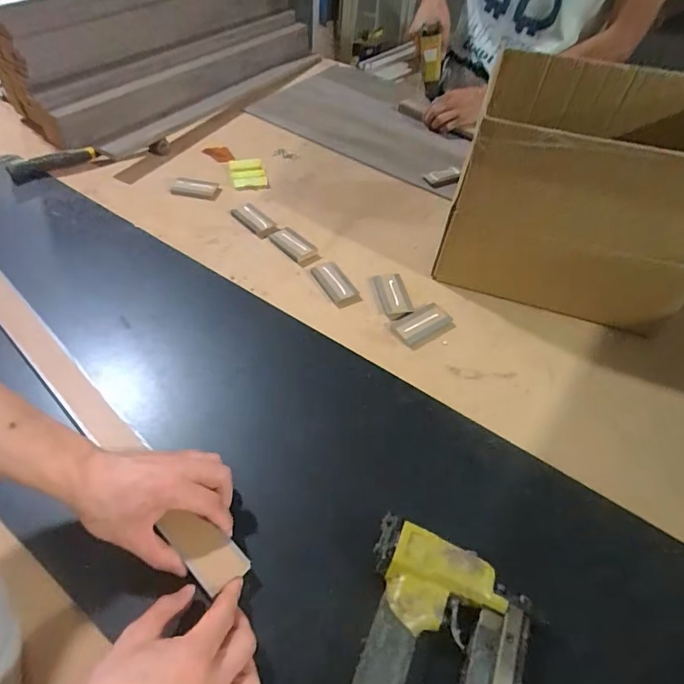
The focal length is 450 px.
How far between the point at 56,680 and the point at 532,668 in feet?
1.255

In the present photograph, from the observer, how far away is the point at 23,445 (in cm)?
35.4

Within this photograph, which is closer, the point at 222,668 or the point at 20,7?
the point at 222,668

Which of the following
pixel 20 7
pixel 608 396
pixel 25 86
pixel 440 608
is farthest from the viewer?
pixel 25 86

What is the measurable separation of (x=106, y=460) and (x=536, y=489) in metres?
0.427

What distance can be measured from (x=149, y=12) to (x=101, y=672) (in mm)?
1057

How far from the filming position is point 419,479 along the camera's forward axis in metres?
0.494

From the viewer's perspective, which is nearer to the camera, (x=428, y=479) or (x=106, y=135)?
(x=428, y=479)

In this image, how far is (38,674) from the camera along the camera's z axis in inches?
13.97

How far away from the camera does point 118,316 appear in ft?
2.451

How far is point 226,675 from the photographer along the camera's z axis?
1.103ft

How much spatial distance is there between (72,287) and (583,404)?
79.9cm

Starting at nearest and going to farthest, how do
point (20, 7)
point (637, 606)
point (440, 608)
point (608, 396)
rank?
point (440, 608)
point (637, 606)
point (608, 396)
point (20, 7)

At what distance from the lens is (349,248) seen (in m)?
0.733

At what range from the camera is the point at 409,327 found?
616 mm

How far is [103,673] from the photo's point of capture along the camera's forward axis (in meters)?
0.306

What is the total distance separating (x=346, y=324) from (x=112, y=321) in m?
0.415

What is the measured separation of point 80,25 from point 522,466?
3.173 ft

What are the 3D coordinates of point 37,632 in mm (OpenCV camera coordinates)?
(-251, 238, 370)

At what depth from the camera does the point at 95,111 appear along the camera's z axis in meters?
0.835

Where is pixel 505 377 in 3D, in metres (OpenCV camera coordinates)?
(0.210, 0.044, 0.589)

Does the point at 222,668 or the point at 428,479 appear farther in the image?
the point at 428,479

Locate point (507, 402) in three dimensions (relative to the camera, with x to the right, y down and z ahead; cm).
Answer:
(20.7, 7.5, 57.4)
